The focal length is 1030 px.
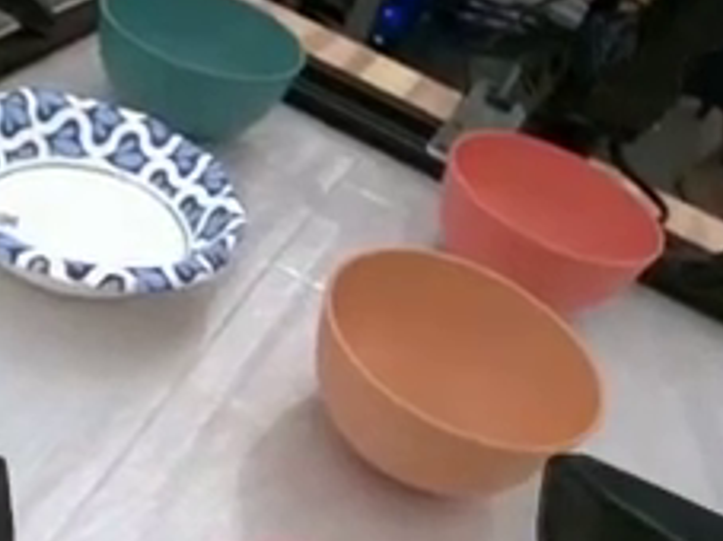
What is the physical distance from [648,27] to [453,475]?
1.142ft

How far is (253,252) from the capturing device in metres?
0.664

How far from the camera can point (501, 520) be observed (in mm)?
556

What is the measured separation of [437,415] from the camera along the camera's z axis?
1.924 ft

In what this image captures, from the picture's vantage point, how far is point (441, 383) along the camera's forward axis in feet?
1.942

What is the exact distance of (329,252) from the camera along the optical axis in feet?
2.281

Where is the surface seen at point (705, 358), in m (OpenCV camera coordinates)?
(0.234, 0.062, 0.765)

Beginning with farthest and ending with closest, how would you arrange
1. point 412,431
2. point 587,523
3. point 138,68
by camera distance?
point 138,68
point 412,431
point 587,523

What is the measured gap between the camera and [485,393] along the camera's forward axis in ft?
1.930

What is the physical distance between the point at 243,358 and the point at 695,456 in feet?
0.946

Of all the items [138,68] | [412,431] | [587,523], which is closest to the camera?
[587,523]

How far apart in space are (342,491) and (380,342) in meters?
0.094

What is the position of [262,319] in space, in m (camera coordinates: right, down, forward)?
(-0.060, 0.030, 0.613)

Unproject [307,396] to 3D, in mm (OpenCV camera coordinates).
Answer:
(-32, 70, 575)

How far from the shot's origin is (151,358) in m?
0.550

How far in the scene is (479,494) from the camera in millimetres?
514

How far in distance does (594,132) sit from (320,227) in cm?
20.9

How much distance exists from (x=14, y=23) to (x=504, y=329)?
0.433 m

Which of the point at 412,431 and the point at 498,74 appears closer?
the point at 412,431

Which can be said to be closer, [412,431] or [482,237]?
[412,431]

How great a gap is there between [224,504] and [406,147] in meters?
0.408

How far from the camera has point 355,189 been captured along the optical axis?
30.73 inches

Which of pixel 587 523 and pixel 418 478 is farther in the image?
pixel 418 478
